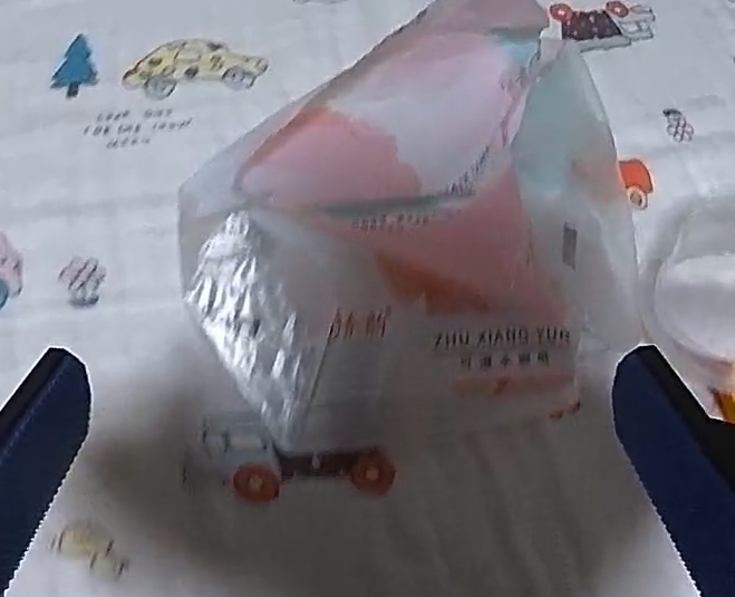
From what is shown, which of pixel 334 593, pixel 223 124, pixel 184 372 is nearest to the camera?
pixel 334 593

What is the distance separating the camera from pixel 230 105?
0.738 ft

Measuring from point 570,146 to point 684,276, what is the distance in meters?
0.062

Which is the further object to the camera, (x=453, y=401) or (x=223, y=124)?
(x=223, y=124)

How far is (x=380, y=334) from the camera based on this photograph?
17.4 centimetres

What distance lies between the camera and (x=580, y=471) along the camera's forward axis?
183 mm

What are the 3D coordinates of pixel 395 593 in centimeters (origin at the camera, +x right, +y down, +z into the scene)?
(0.7, 7.6, 16.6)

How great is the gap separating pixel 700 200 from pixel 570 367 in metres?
0.097

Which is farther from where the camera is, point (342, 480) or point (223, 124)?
point (223, 124)

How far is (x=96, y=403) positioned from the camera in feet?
0.584

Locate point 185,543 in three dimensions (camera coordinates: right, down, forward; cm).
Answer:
(-4.5, 6.5, 16.5)

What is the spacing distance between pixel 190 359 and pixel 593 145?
135 mm

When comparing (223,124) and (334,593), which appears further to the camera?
(223,124)

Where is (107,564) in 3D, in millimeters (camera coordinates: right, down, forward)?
(-65, 71, 160)

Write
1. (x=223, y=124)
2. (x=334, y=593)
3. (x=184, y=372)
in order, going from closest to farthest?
(x=334, y=593), (x=184, y=372), (x=223, y=124)

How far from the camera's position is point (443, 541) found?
0.565 feet

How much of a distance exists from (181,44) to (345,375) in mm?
144

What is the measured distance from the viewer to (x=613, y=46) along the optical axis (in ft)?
0.845

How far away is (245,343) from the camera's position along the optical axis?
0.168 meters

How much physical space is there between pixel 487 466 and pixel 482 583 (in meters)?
0.032

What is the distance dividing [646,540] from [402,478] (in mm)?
72

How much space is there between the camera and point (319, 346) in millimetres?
172

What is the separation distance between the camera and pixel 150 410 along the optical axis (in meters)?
0.179
